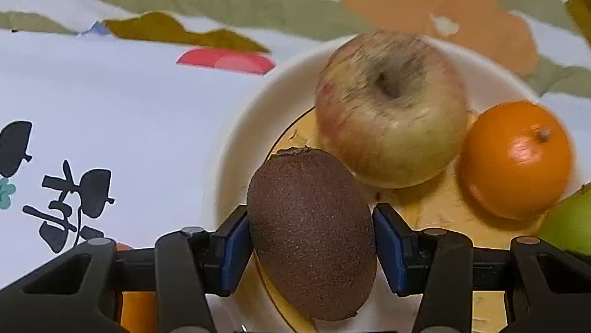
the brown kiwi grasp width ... 4.2 cm.
